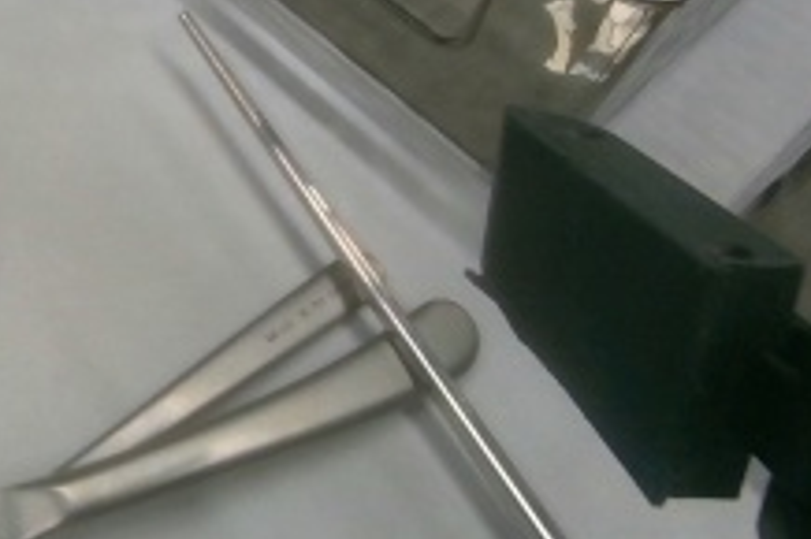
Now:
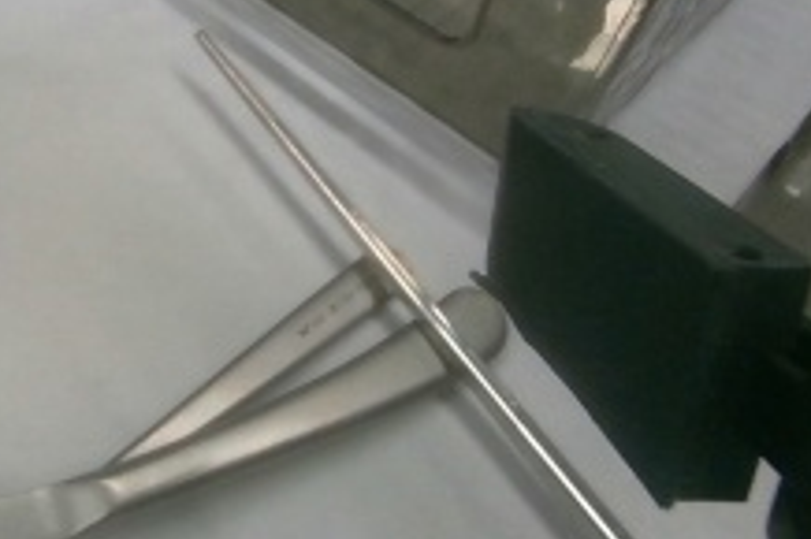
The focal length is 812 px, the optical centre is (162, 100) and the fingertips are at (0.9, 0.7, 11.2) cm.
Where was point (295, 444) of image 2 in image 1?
[255, 455]
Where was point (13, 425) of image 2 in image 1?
out of view
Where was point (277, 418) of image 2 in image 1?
[238, 427]
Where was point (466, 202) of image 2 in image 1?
[446, 206]
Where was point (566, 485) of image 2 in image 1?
[523, 505]
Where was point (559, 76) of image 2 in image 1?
[554, 82]
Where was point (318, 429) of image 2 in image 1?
[279, 440]
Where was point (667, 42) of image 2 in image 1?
[665, 54]
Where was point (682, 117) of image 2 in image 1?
[671, 129]
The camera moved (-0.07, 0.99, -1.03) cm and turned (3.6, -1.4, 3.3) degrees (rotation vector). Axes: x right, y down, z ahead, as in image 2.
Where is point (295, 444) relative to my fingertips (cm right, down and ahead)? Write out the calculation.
In image 1: (255, 455)
Lens distortion: small
With the camera's turn undone = (255, 455) rotated by (-3.6, 1.4, -3.3) degrees = (301, 512)
Disparity in y = 512 - 444 = 68 px
Pixels from centre = 512 - 100 = 412 px
Depth = (focal length · move down - pixels from centre · move ahead) / disparity = (812 · 0.99 - 412 · (-1.03)) / 68 = (803.88 - (-424.36)) / 68 = 1228.24 / 68 = 18.1 cm
Right of the camera = (x - centre x) · depth / focal length = (295 - 162) · 18.1 / 812 = 3.0 cm
Down from the camera = (y - centre y) · depth / focal length = (444 - 100) · 18.1 / 812 = 7.7 cm
Offset = (right, down, depth) - fingertips = (3.0, 7.7, 18.1) - (0.9, 0.7, 11.2) = (2.1, 7.0, 6.9) cm
Would closing now pinch that exact spot? no
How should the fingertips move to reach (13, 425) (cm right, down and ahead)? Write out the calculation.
In image 1: out of view, so can't triangulate
Depth ≈ 18.9 cm
Right of the camera = (x - centre x) · depth / focal length = (13 - 162) · 18.9 / 812 = -3.5 cm
Down from the camera = (y - centre y) · depth / focal length = (425 - 100) · 18.9 / 812 = 7.6 cm
Offset = (right, down, depth) - fingertips = (-3.5, 7.6, 18.9) - (0.9, 0.7, 11.2) = (-4.4, 6.9, 7.7) cm
Would closing now pinch that exact spot? no
